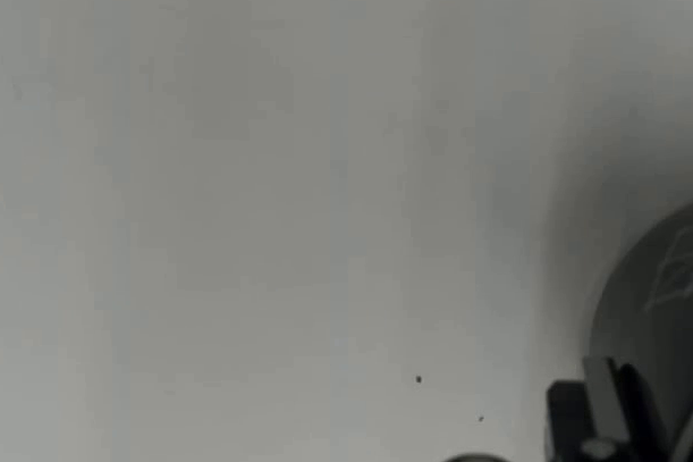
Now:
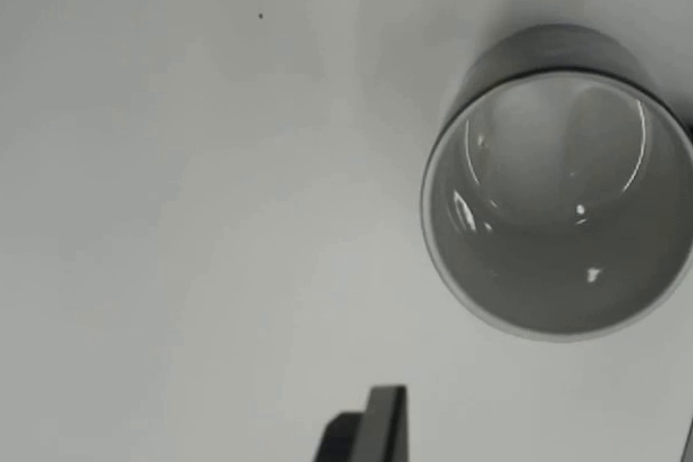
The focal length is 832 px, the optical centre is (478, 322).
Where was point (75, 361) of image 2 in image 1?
out of view
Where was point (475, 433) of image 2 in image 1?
out of view
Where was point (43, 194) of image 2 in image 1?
out of view
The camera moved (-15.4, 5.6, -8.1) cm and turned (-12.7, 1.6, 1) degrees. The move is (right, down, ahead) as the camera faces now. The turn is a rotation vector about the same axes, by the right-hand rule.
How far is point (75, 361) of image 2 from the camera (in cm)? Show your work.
Match in image 1: out of view, so can't triangulate
Depth ≈ 39.6 cm
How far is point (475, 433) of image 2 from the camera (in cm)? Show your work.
Match in image 1: out of view, so can't triangulate
Depth ≈ 39.5 cm
